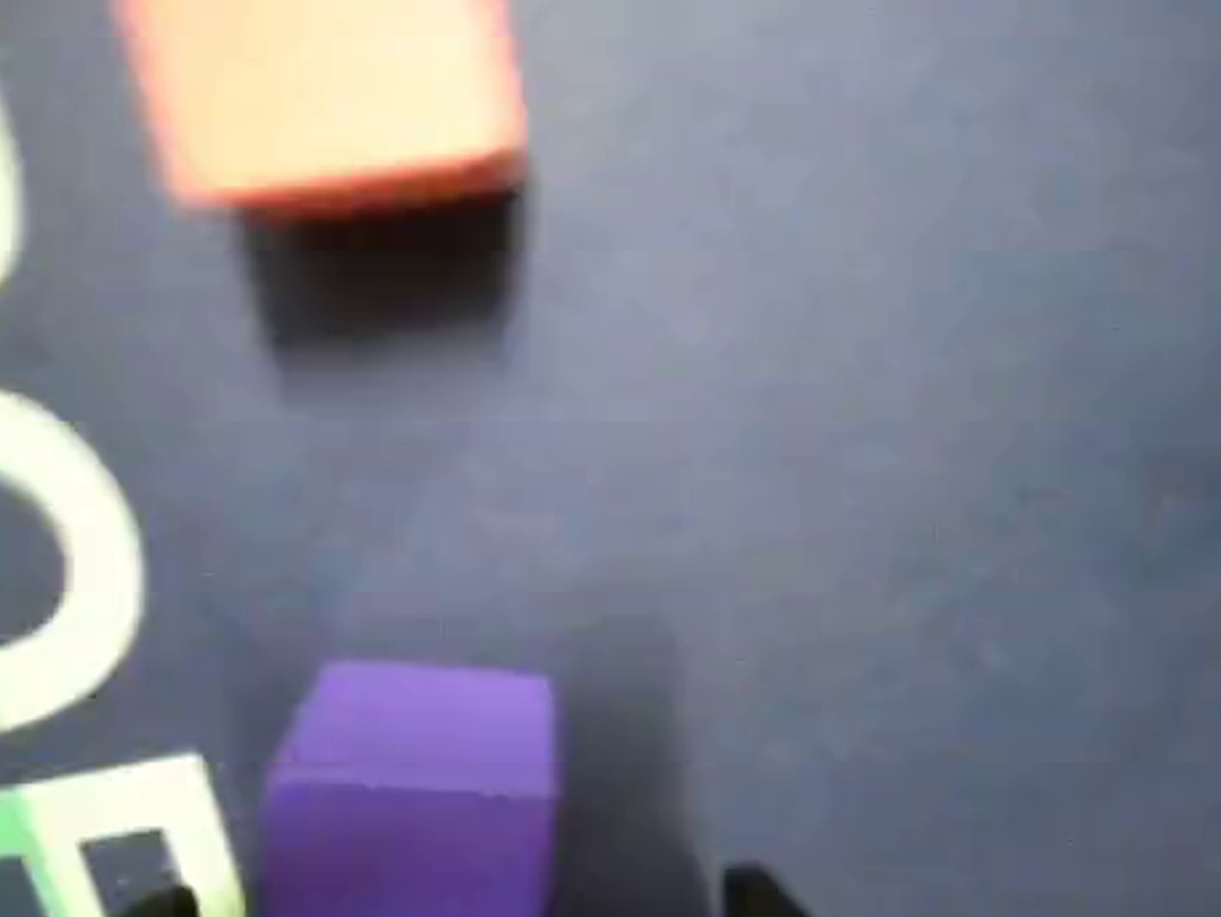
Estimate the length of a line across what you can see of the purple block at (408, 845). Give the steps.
True size: about 2.6 cm
Edges: (262, 835), (549, 855)
Size in pixels = sqrt((549 - 262)^2 + (855 - 835)^2) = 288 px
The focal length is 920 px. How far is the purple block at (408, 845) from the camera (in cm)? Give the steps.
Distance = focal length * true size / size in pixels = 920 * 2.6 / 288 = 8.3 cm
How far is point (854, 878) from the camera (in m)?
0.119
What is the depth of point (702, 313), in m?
0.099
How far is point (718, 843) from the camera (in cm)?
11.7
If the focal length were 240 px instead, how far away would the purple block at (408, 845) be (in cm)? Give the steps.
Distance = focal length * true size / size in pixels = 240 * 2.6 / 288 = 2.2 cm
